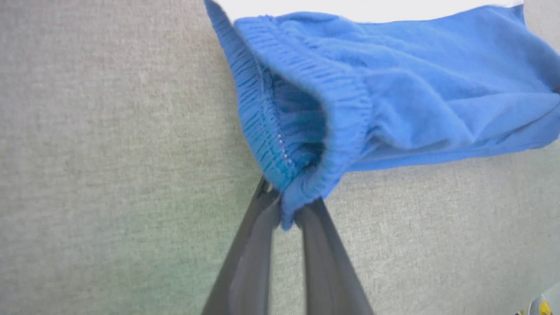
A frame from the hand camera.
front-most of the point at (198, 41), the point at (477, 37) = point at (198, 41)
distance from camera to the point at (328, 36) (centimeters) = 13.3
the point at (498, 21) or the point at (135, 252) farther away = point at (498, 21)
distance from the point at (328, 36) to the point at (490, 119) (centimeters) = 12.2
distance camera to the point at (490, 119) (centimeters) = 13.8
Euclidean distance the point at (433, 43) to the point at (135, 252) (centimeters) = 23.4
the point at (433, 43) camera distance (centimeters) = 15.8
